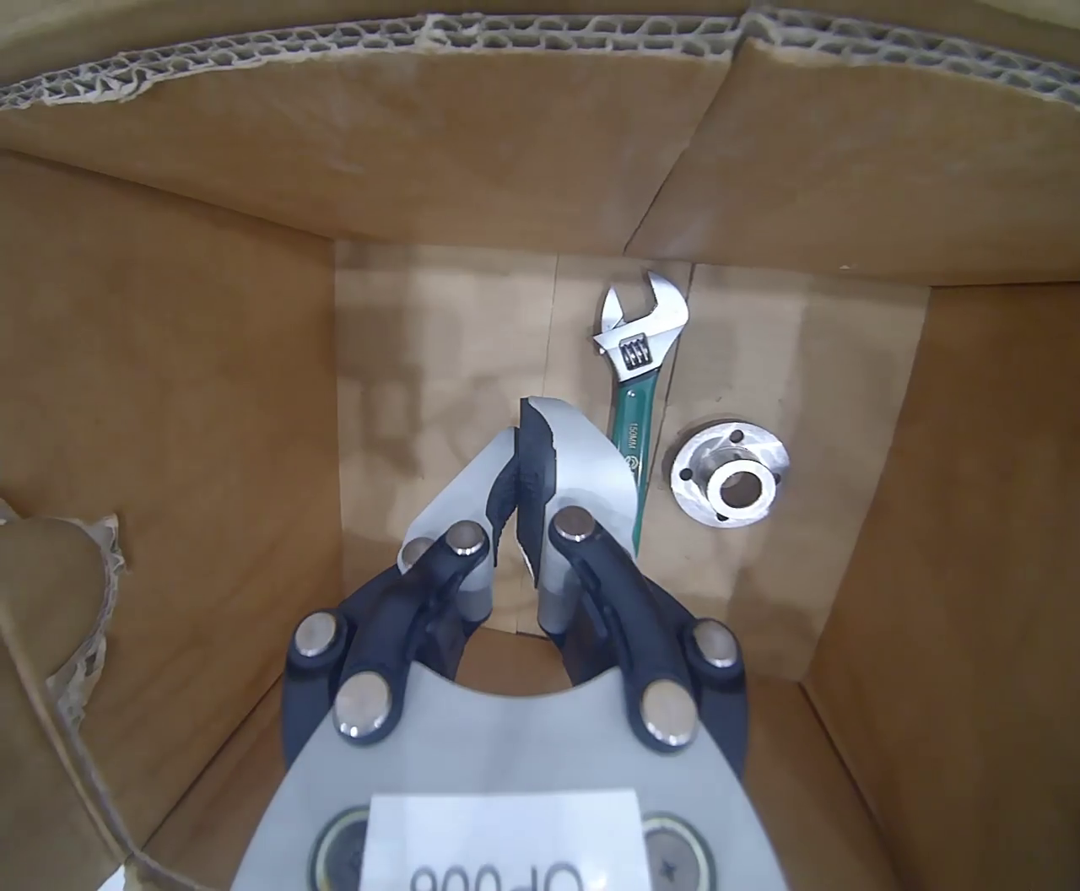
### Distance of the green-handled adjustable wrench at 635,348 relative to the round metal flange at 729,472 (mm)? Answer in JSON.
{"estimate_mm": 72}

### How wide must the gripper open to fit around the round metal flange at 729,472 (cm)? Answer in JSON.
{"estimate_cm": 4.8}

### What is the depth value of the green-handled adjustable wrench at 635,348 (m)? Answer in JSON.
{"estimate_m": 0.188}

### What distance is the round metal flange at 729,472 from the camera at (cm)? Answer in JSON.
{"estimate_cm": 18.4}

